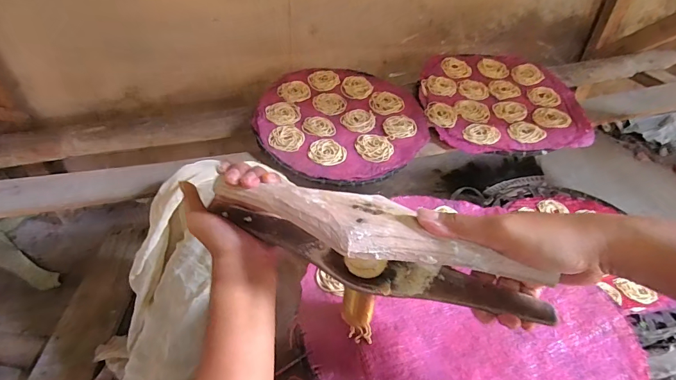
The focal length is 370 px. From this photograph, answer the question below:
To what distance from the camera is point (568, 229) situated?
0.250 metres

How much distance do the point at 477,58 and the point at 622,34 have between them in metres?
0.587

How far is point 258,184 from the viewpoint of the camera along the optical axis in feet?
1.112

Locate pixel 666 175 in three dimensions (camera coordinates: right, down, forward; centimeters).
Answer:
(106.2, -4.7, 120.8)

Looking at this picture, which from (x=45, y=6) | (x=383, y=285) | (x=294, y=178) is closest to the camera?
(x=383, y=285)

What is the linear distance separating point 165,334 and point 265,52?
2.500 feet

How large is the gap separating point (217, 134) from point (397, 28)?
0.602m

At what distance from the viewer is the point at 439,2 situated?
1.015m

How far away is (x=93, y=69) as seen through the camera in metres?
0.971

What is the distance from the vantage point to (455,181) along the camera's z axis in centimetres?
125.0

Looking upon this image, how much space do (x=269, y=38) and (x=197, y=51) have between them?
0.193m

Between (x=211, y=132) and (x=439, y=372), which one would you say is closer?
(x=439, y=372)

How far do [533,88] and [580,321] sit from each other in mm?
649

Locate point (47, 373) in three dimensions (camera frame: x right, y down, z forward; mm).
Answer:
(-567, 358, 729)

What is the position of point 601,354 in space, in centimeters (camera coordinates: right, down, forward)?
(26.8, 16.7, 37.8)

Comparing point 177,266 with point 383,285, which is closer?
point 383,285

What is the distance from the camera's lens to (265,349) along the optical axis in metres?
0.322

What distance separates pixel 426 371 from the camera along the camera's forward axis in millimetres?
370

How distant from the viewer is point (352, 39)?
1.055 m

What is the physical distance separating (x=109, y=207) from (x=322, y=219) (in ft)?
3.513

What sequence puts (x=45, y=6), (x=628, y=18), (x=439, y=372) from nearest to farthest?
(x=439, y=372) < (x=45, y=6) < (x=628, y=18)

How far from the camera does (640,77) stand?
3.388ft

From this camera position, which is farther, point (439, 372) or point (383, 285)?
point (439, 372)
